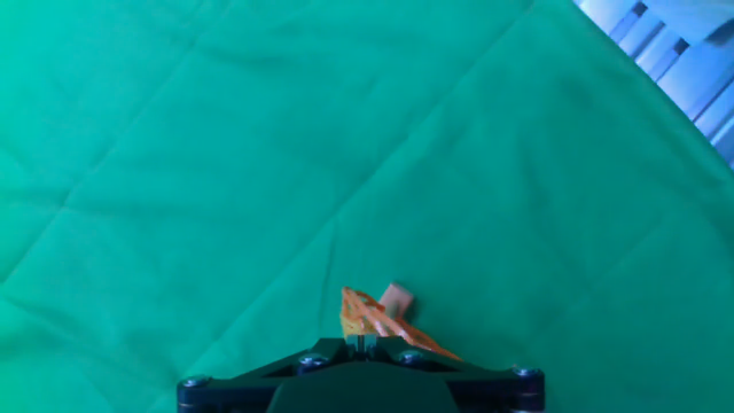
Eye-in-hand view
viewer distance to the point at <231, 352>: 0.451 metres
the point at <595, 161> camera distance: 0.390 metres
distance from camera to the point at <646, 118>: 0.380 metres
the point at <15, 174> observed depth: 0.467 metres
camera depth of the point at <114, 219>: 0.456 metres
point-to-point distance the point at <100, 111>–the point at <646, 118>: 0.439 metres
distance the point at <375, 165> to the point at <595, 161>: 0.167 metres
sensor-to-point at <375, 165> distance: 0.417 metres
